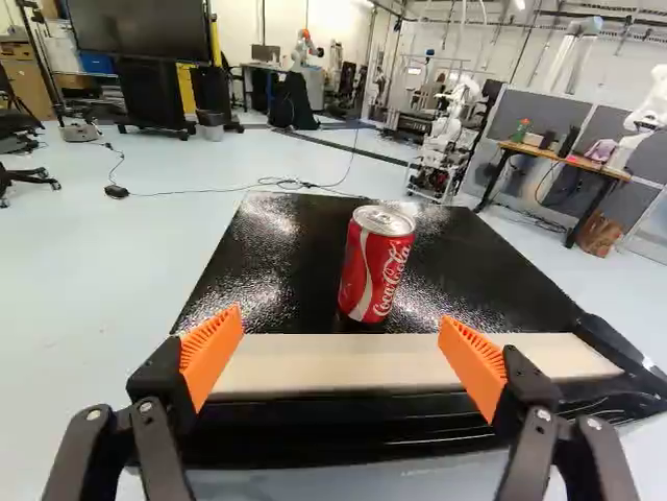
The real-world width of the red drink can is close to 50 mm.
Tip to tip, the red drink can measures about 112 mm.
